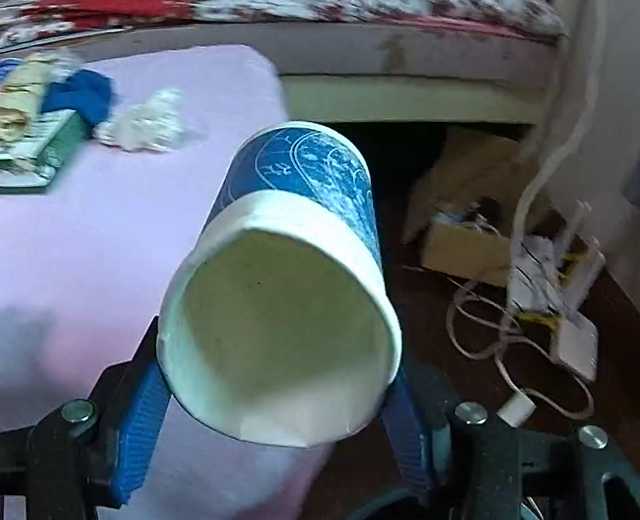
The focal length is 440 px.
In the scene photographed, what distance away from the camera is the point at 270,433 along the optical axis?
118mm

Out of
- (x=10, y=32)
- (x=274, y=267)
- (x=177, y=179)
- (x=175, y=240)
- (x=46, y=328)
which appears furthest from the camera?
(x=10, y=32)

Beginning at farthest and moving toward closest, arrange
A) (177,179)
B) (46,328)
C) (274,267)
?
(177,179) > (46,328) > (274,267)

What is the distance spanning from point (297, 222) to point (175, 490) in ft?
1.088

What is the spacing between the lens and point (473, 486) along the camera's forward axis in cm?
6.4

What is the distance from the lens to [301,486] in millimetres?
365

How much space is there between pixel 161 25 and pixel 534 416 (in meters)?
0.918

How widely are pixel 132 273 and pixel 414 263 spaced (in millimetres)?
755

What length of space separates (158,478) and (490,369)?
62.0cm

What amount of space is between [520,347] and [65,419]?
0.843 meters

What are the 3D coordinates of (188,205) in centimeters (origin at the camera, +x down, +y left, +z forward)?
(-3.8, 9.4, 29.9)

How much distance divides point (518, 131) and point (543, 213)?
0.297 metres

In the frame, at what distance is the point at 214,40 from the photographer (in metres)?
0.634

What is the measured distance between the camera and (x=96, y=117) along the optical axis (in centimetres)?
35.7

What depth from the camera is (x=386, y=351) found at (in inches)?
4.07

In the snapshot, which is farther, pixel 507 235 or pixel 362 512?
pixel 507 235

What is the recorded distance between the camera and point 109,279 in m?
0.242

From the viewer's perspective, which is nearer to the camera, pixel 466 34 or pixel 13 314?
pixel 13 314

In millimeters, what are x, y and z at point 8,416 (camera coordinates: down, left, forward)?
(103, 187, 206)

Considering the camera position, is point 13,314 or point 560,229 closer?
point 13,314

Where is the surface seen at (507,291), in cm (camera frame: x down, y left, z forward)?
(7.2, -39.7, 86.3)

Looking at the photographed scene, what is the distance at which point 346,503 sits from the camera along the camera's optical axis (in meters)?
0.553

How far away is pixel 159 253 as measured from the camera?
0.859ft
